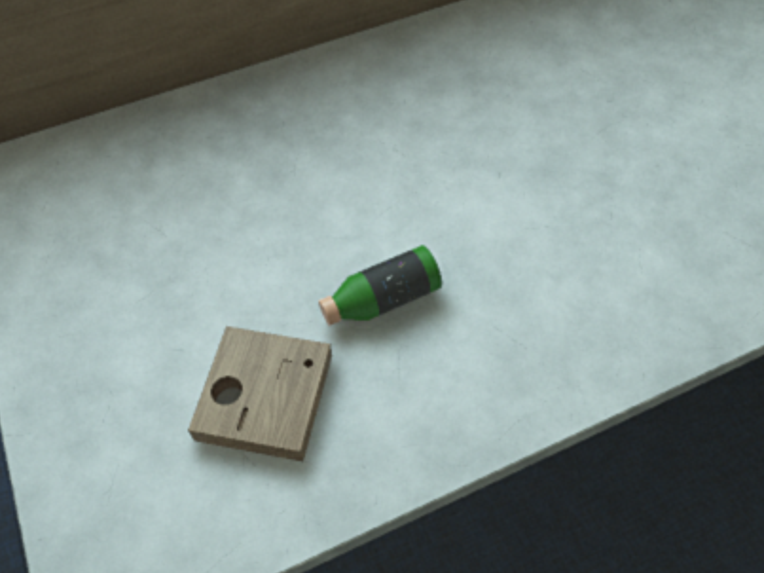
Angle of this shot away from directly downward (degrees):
33
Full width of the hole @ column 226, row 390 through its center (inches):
1.3
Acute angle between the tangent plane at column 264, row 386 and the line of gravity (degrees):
90
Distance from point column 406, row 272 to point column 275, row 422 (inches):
8.3
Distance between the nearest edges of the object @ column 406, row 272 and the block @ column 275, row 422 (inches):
0.9
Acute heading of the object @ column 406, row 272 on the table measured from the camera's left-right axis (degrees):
27
